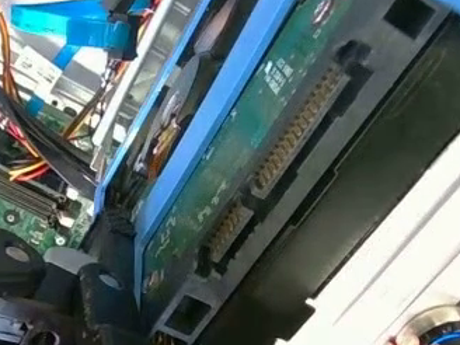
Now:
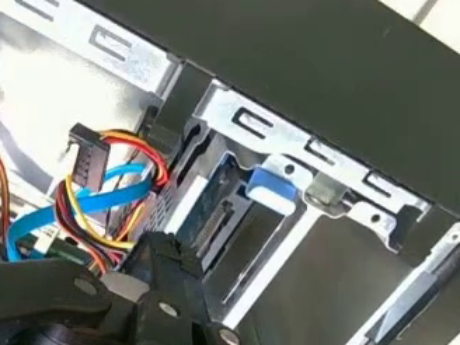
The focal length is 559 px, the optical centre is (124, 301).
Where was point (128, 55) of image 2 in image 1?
out of view
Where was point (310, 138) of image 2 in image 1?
out of view
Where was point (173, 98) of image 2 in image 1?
out of view
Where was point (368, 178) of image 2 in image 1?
out of view
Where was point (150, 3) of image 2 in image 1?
out of view
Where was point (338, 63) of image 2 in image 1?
out of view
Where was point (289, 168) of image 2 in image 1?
out of view
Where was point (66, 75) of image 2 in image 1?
out of view
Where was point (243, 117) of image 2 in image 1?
out of view
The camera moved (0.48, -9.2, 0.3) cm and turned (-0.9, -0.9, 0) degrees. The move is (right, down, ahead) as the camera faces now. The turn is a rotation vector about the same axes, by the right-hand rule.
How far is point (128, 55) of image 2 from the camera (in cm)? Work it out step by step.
Same point in image 1: out of view, so can't triangulate
Depth by eye ≈ 15.5 cm
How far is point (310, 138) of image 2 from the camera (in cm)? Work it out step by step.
Same point in image 1: out of view, so can't triangulate
Depth by eye ≈ 16.4 cm
